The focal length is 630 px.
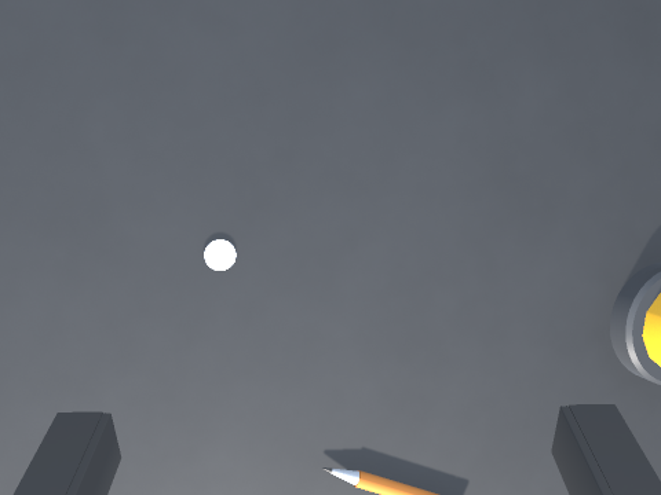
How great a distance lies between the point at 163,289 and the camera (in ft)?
1.27

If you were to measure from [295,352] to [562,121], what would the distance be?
24.2cm

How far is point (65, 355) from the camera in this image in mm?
379

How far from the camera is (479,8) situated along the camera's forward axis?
16.28 inches

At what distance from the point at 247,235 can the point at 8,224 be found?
0.14 metres

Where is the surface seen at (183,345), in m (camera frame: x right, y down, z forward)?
(-0.092, 0.062, 0.394)

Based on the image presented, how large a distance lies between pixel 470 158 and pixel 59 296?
0.28 m

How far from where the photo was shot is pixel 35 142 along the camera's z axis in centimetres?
36.2

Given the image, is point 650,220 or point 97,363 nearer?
point 97,363

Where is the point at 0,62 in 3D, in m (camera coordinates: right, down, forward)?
(-0.187, -0.105, 0.354)

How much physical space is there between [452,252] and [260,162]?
0.14 metres

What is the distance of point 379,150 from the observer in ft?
1.34

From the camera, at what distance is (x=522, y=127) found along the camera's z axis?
43.0 centimetres

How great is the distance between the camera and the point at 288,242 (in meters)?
0.40

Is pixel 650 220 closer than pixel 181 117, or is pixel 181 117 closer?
pixel 181 117

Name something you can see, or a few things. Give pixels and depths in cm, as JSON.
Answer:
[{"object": "pen", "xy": [376, 483], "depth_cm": 42.3}, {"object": "coin", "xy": [219, 255], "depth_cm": 39.1}]

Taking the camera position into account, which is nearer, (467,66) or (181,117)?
(181,117)

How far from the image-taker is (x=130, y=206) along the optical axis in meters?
0.38
